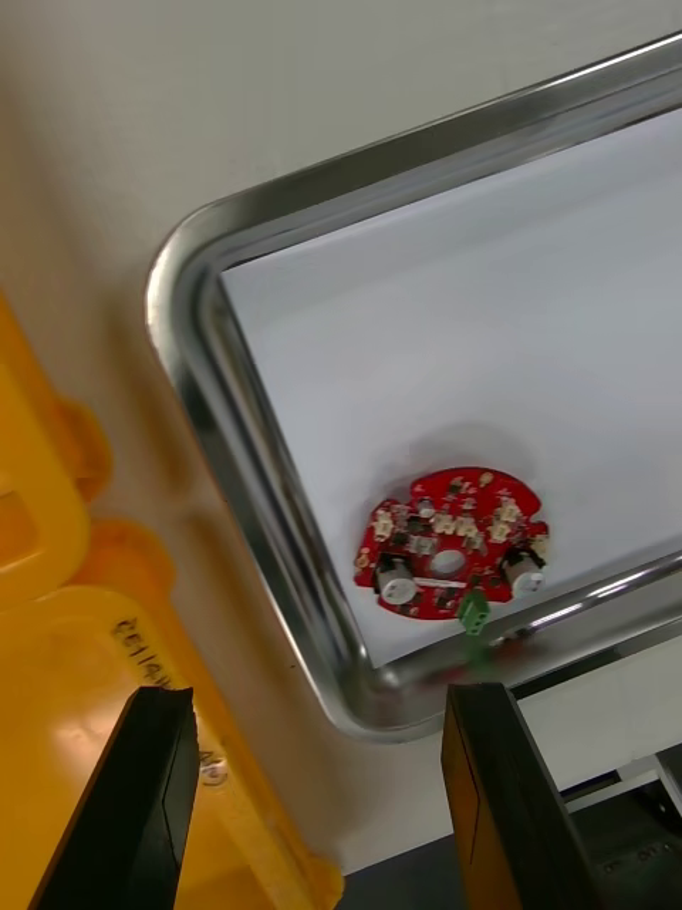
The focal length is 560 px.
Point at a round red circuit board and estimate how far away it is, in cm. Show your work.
Position in the image: (452, 541)
Edge pixels: (353, 574), (539, 516)
Apparent span = √((539 - 353)² + (574 - 516)²) = 195 px
Physical span ≈ 9.7 cm
Distance from the camera = focal length · physical span / apparent span = 560 · 9.7 / 195 = 27.9 cm
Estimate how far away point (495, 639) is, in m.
0.29
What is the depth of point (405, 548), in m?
0.26
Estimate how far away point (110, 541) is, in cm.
23.0
